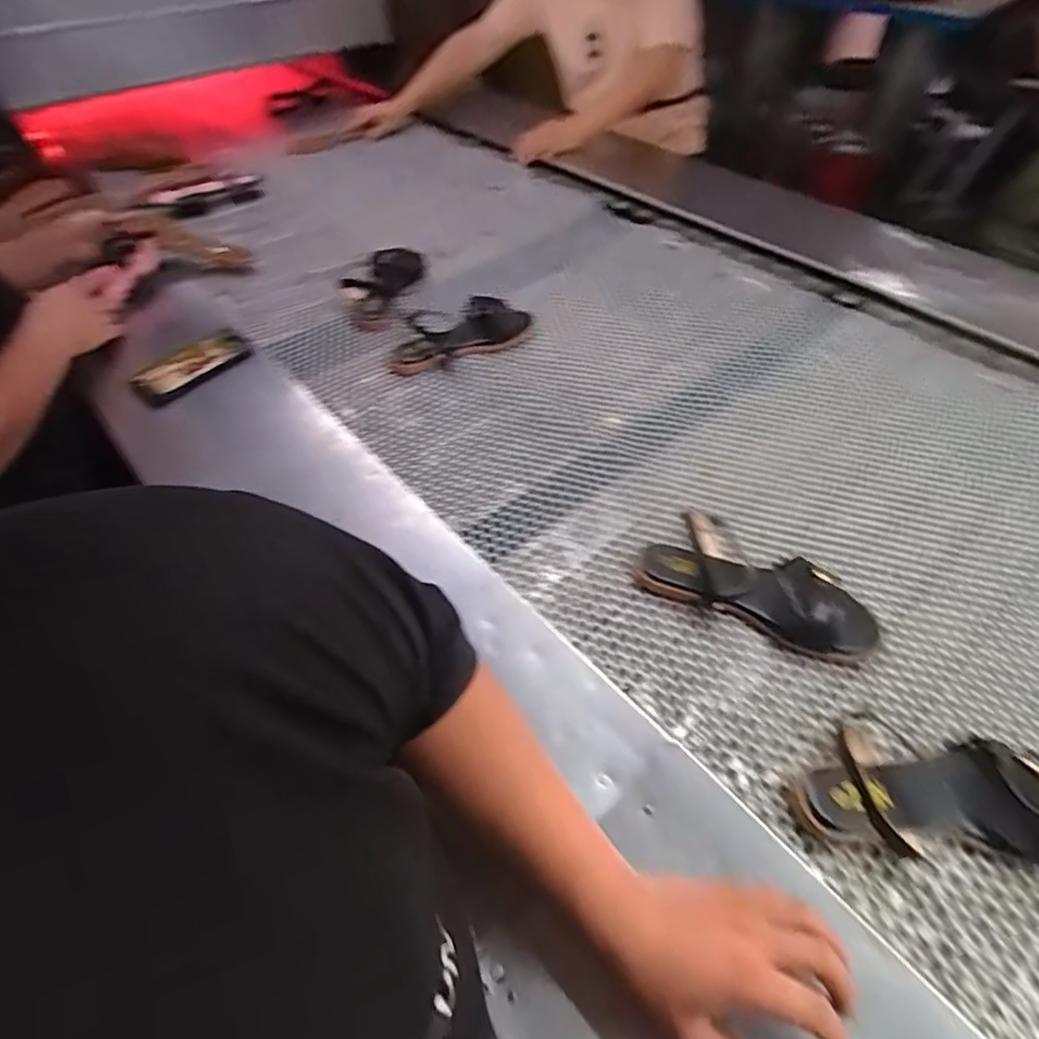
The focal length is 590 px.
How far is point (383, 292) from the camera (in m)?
1.02
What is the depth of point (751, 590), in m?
0.59
